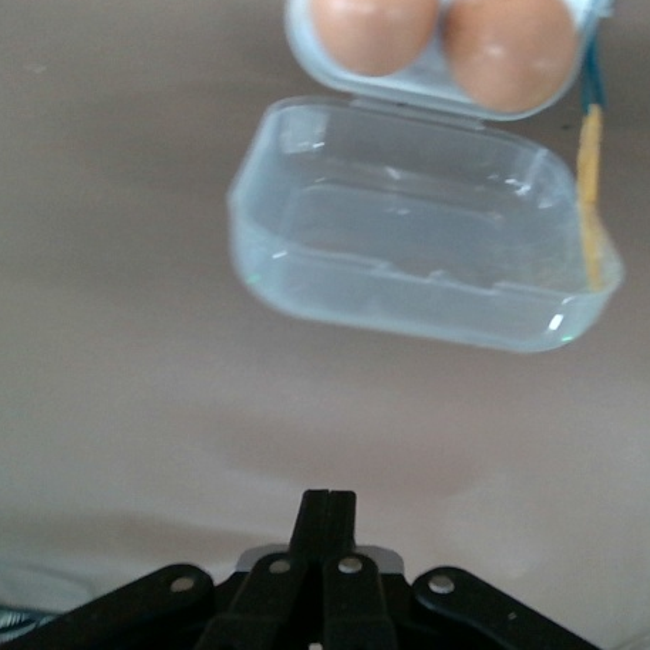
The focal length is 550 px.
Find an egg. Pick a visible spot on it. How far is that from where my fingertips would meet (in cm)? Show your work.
Where the fingertips would meet: at (328, 523), depth: about 16.4 cm
Egg: at (373, 13), depth: about 16.9 cm
Forward = object depth - fingertip depth = 16.9 - 16.4 = 0.5 cm
Right of the fingertips: about 1.4 cm
Down from the fingertips: about -15.5 cm
Distance = sqrt(forward^2 + right^2 + down^2) = sqrt(0.5^2 + 1.4^2 + (-15.5)^2) = 15.6 cm
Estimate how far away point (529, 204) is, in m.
0.202
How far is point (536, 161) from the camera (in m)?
0.200
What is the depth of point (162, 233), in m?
0.280
